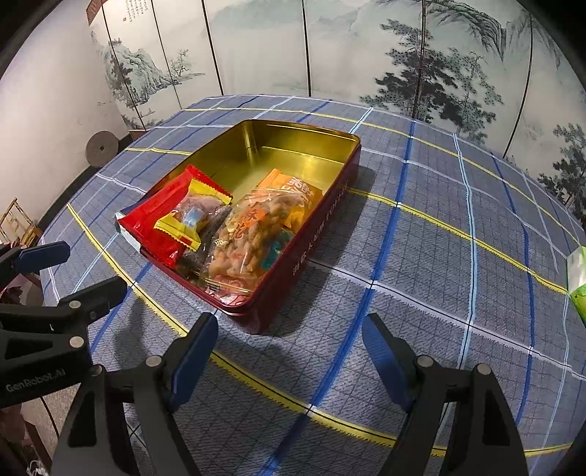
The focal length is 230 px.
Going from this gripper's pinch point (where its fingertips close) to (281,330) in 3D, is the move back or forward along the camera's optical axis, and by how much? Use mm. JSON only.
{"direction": "forward", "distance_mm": 33}

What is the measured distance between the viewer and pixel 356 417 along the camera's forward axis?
118mm

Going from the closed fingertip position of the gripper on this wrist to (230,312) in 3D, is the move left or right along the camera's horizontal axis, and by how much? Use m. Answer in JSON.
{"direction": "left", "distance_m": 0.035}

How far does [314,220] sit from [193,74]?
1.417 meters

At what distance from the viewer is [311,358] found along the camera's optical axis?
14.7cm

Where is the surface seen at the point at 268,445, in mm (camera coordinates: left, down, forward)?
(14, 130, 110)

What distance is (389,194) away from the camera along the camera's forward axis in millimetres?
238

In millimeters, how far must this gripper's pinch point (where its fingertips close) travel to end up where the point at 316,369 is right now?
50

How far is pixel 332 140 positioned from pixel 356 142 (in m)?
0.037

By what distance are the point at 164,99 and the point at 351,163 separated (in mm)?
1704

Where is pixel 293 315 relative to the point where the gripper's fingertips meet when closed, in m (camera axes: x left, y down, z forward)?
(-0.003, 0.011, 0.039)

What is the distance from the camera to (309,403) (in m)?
0.127

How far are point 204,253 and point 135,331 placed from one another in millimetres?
108

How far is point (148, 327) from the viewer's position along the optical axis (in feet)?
0.548

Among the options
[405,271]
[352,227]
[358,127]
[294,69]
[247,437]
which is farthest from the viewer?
[294,69]

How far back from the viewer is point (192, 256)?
16.1 cm

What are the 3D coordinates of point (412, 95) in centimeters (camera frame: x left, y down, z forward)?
(-49.1, -62.7, 62.7)

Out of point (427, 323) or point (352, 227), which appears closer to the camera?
point (427, 323)

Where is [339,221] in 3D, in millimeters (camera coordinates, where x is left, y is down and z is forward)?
(-50, -32, 220)

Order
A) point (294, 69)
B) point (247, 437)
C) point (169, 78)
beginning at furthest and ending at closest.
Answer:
point (169, 78)
point (294, 69)
point (247, 437)

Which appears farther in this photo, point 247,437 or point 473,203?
point 473,203

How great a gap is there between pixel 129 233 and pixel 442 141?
1.681 ft

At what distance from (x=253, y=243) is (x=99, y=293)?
0.107 m

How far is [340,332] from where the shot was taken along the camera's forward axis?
0.512 feet

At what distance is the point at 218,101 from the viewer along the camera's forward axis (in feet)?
1.761

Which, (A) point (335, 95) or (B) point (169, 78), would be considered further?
(B) point (169, 78)

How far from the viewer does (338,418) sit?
11.9cm
